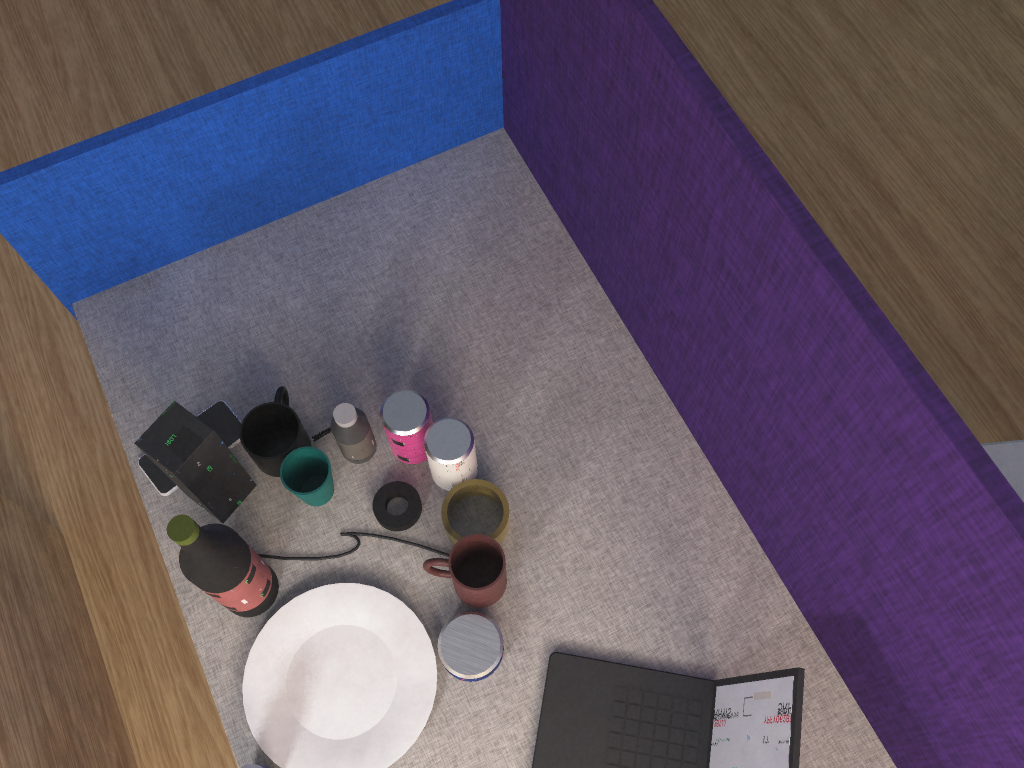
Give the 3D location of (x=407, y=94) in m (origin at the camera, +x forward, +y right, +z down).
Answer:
(1.475, -0.155, -0.430)

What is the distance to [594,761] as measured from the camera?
123.8 centimetres

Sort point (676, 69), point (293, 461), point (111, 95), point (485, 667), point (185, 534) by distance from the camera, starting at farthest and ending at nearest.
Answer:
point (111, 95), point (293, 461), point (485, 667), point (185, 534), point (676, 69)

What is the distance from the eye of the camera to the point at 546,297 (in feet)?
4.989

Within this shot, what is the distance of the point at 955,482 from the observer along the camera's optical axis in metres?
0.844

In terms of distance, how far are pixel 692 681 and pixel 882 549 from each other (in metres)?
0.362

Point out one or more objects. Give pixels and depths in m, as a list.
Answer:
- can [470, 646]: 1.274 m
- bottle [353, 433]: 1.326 m

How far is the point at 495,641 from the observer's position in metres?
1.277

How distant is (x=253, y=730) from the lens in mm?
1253

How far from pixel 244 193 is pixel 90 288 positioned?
280 millimetres

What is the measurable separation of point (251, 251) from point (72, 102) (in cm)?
148.4

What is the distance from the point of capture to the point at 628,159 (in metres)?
1.210

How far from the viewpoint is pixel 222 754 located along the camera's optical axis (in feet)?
6.598

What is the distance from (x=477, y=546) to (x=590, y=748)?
289 millimetres

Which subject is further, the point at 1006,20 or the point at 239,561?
the point at 1006,20

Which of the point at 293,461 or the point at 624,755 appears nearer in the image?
the point at 624,755

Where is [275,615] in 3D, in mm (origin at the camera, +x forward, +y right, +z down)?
(1311, -312, 306)

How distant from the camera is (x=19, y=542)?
75.65 inches
